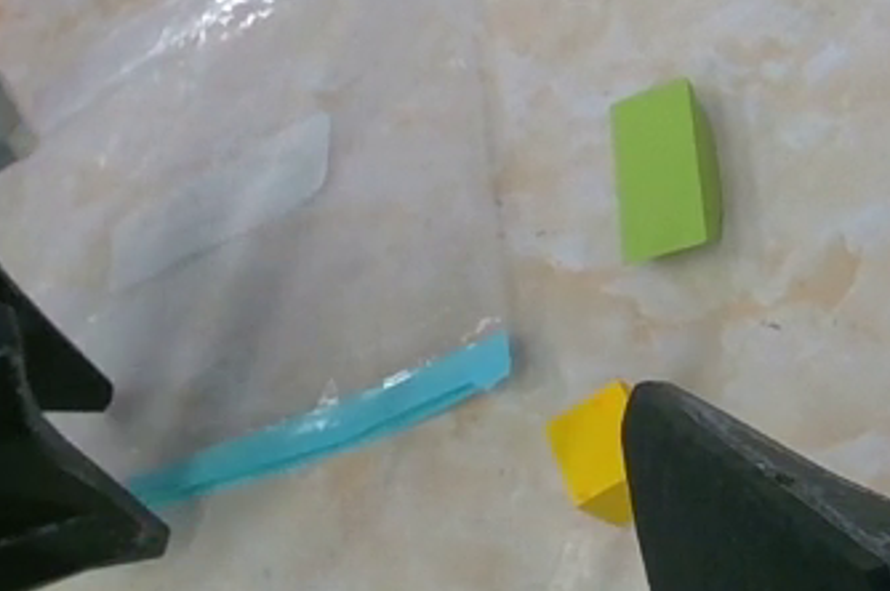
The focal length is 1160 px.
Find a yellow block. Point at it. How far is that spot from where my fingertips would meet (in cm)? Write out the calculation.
Where the fingertips would meet: at (287, 406), depth ≈ 14.9 cm
Yellow block: at (587, 427), depth ≈ 30.0 cm
Ahead = object depth - fingertip depth = 30.0 - 14.9 = 15.1 cm
Right of the fingertips ≈ 7.4 cm
Down from the fingertips ≈ 2.6 cm
Total distance = √(ahead² + right² + down²) = √(15.1² + 7.4² + 2.6²) = 17.0 cm
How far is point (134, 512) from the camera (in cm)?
38.4
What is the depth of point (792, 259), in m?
0.308
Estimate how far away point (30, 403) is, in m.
0.340
